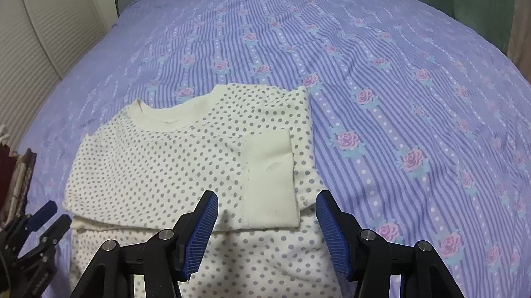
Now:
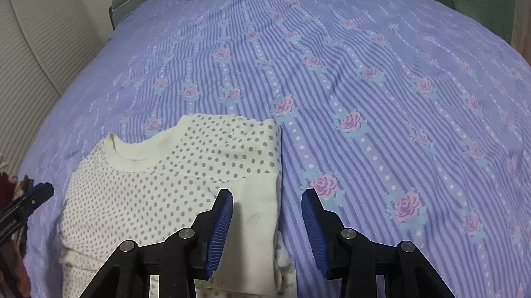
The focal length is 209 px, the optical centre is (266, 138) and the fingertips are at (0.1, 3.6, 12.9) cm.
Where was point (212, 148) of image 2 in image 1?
[251, 109]
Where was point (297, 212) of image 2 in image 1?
[327, 158]
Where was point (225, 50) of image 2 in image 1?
[251, 34]
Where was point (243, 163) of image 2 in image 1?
[281, 118]
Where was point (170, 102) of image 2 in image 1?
[200, 74]
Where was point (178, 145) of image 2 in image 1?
[215, 108]
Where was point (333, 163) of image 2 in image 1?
[354, 124]
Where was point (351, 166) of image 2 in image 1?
[367, 128]
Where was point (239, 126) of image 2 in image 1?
[274, 94]
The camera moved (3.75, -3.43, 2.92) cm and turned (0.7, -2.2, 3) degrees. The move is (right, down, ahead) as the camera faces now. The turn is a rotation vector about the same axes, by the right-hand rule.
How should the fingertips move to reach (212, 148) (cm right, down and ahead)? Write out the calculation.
In image 1: (251, 109)
Lens distortion: small
With the camera's turn undone = (251, 109) rotated by (-0.7, 2.2, -3) degrees = (258, 112)
Shift in x = 258 - 212 = 46 px
Pixels from centre = 258 - 266 = -8 px
Depth = (focal length * move right - pixels from centre * move ahead) / shift = (209 * 3.75 - (-8) * 2.92) / 46 = (783.75 - (-23.36)) / 46 = 807.11 / 46 = 17.5 cm
Right of the camera: about -4.7 cm
Down from the camera: about 0.9 cm
From the fingertips = (right, down, depth) - fingertips = (-4.7, 0.9, 17.5) - (0.1, 3.6, 12.9) = (-4.8, -2.7, 4.6) cm
Would the fingertips close on that exact spot? no
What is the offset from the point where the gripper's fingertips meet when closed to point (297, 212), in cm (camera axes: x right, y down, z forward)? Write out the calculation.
In image 1: (327, 158)
Lens distortion: small
With the camera's turn undone = (327, 158) rotated by (-0.7, 2.2, -3) degrees = (337, 157)
Shift in y = 157 - 212 = -55 px
Pixels from centre = 157 - 138 = 19 px
Depth = (focal length * move down - pixels from centre * move ahead) / shift = (209 * (-3.43) - 19 * 2.92) / (-55) = (-716.87 - 55.48) / (-55) = -772.35 / (-55) = 14.0 cm
Right of the camera: about 2.1 cm
Down from the camera: about 5.2 cm
From the fingertips = (right, down, depth) - fingertips = (2.1, 5.2, 14.0) - (0.1, 3.6, 12.9) = (2.0, 1.6, 1.1) cm
Would the fingertips close on that exact spot? maybe
